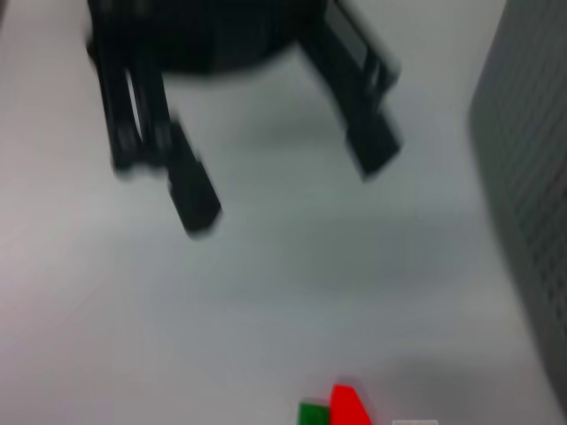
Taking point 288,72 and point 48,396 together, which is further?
point 288,72

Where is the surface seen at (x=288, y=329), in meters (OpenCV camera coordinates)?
(0.000, 0.064, 0.299)

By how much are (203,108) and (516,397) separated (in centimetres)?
27.3

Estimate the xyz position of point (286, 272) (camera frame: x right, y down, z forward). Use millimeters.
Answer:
(-1, 34, 319)

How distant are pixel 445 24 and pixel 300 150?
18.2 centimetres

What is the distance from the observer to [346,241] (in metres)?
0.332

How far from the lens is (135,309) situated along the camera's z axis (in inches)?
12.01

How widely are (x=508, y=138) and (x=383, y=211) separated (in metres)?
0.086

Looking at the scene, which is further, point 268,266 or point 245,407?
point 268,266

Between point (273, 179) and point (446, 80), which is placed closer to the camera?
point (273, 179)

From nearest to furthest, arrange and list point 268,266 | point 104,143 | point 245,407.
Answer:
point 245,407 → point 268,266 → point 104,143

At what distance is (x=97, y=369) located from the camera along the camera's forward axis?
0.286 m

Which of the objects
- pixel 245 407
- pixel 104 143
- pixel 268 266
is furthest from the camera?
pixel 104 143

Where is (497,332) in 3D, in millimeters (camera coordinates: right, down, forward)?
(115, 65, 300)

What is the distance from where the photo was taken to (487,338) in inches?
11.72

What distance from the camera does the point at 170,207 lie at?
1.130 ft

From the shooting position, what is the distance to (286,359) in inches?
11.39

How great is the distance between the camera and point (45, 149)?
1.211 ft

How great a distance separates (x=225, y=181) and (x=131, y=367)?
0.428 ft

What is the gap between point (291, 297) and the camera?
31.0 centimetres

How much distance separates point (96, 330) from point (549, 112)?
0.258 meters

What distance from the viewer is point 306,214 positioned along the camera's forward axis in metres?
0.342

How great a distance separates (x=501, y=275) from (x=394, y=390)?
9.7cm
